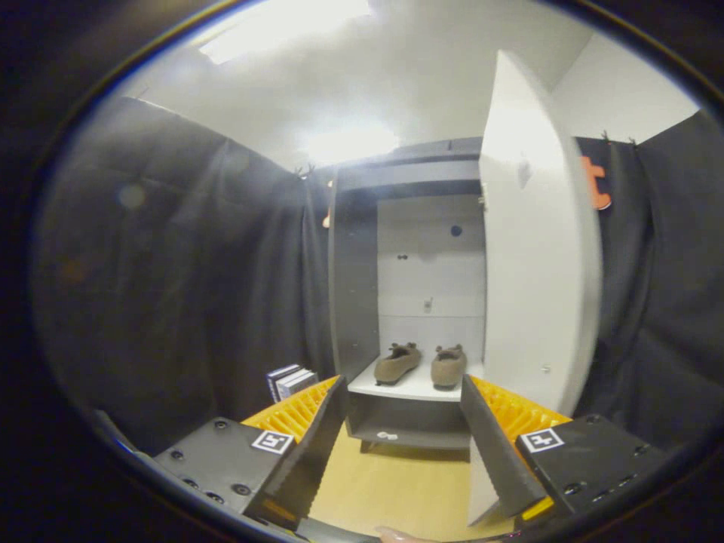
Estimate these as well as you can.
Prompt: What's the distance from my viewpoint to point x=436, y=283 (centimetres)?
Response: 73.3 cm.

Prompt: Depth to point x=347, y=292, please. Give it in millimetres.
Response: 603 mm.

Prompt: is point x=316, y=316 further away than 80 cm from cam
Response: Yep.

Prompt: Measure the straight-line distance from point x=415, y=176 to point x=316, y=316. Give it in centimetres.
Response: 78.3 cm.

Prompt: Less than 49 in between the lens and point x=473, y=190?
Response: Yep.

